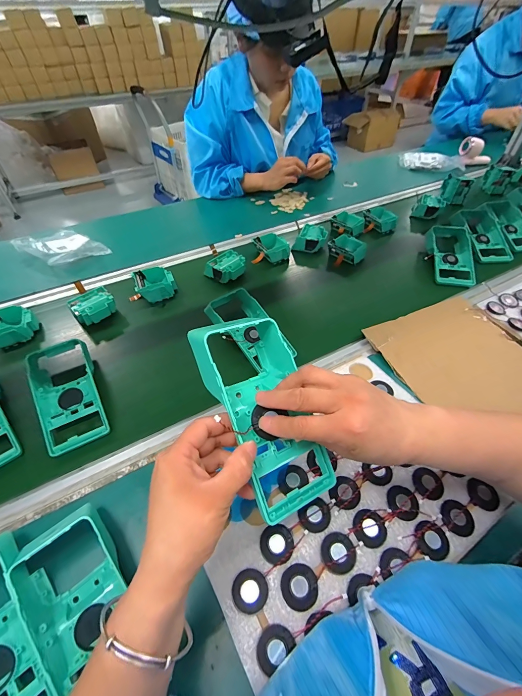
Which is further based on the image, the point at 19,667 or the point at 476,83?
the point at 476,83

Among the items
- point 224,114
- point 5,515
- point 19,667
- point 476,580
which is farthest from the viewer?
point 224,114

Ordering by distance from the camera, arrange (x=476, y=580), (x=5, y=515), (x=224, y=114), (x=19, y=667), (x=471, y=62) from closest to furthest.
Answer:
(x=476, y=580) → (x=19, y=667) → (x=5, y=515) → (x=224, y=114) → (x=471, y=62)

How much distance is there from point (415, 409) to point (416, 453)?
0.119ft

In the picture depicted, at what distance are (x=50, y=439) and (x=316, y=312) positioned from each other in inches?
25.98

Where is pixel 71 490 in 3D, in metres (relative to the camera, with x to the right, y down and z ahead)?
(-0.248, 0.187, 0.401)

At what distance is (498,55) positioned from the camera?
4.283 ft

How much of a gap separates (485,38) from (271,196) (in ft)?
4.243

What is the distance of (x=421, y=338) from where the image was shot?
1.848 feet

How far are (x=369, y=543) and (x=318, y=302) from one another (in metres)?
0.622

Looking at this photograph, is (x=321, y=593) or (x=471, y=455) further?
(x=321, y=593)

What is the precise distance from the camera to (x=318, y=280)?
81.4 centimetres

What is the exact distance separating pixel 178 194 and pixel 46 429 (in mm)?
2398

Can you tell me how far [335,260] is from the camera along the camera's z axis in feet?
2.465

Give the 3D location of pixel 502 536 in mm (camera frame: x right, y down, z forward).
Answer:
(290, 227, 367)

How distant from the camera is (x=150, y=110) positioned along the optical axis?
219.2 cm

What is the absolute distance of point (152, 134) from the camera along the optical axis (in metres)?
2.350

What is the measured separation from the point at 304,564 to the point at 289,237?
2.317 ft

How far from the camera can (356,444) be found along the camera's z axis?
0.225 meters

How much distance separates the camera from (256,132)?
92.9cm

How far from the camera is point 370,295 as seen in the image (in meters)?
0.765

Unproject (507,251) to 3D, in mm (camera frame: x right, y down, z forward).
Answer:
(606, -238, 753)
